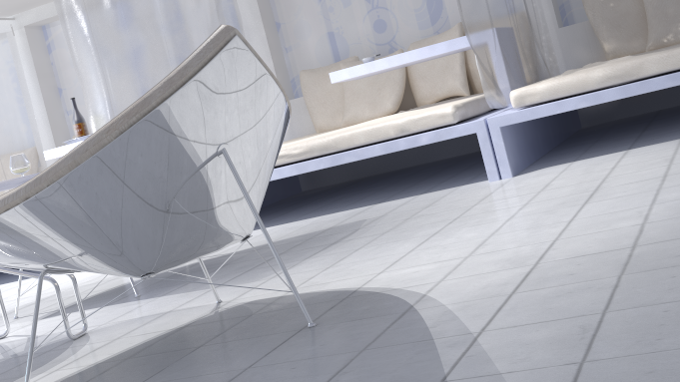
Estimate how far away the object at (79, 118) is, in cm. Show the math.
Opposite edges: (73, 97), (82, 136)
Actual size ≈ 27.9 cm
Apparent size = √((82 - 73)² + (136 - 97)²) = 40 px
Focal length ≈ 890 px
Depth = focal length × actual size / apparent size = 890 × 27.9 / 40 = 620.8 cm
